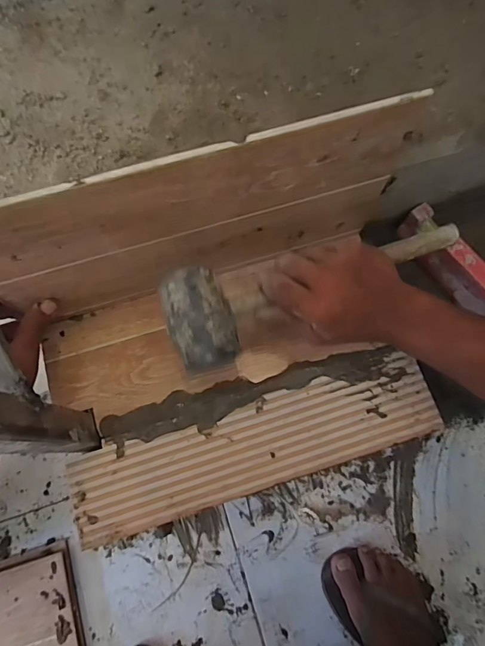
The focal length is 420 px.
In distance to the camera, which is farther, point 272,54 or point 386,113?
point 272,54

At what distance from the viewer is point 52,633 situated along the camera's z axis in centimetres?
57.0

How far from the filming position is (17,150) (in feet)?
1.250

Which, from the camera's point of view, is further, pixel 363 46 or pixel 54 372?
pixel 54 372

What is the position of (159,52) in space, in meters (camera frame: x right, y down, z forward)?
(-0.082, -0.265, 0.414)

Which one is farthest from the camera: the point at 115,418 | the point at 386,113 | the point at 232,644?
the point at 232,644

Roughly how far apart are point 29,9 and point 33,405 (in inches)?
15.52

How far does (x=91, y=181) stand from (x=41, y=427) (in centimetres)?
18.7

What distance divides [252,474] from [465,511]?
400 mm

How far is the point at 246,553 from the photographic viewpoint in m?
0.621

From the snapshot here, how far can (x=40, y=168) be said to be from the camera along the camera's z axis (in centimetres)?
37.7

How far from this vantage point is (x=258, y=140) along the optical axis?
310 millimetres

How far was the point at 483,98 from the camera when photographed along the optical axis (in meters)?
0.411

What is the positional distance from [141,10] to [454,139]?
0.341m

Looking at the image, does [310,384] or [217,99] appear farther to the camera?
[310,384]

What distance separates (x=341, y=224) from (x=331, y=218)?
1.3cm

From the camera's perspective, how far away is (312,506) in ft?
2.098

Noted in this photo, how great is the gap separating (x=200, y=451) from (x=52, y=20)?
46.4 centimetres

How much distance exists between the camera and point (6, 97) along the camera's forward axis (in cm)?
39.7

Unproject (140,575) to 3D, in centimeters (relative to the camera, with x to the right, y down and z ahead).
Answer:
(-14.8, 36.5, 61.1)

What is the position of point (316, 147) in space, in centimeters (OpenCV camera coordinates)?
(6.0, -14.2, 34.1)

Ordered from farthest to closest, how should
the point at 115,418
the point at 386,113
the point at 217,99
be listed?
the point at 115,418, the point at 217,99, the point at 386,113

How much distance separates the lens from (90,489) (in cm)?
43.7
